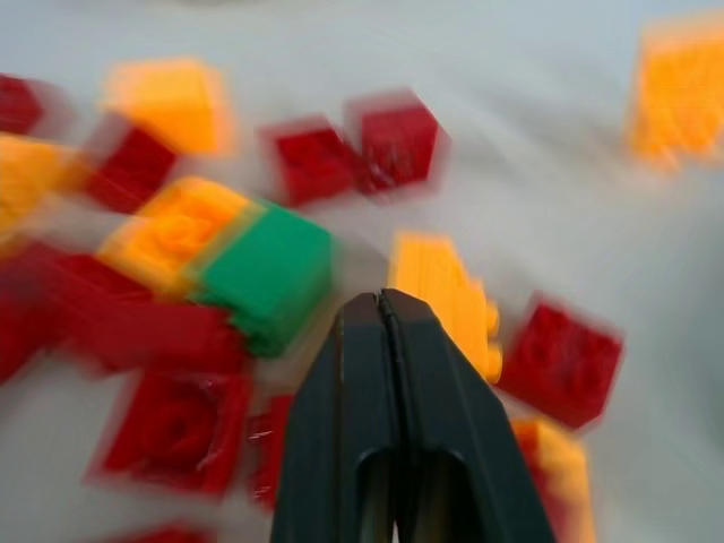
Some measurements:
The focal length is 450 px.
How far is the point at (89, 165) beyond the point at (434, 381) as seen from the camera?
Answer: 110mm
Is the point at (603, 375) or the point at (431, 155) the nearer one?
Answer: The point at (603, 375)
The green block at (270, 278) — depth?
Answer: 133mm
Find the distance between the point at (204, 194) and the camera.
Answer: 159mm
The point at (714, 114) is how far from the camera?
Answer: 190mm
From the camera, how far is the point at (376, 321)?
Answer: 76mm
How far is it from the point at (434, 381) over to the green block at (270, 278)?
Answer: 78mm
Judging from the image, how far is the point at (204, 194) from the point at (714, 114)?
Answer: 214mm
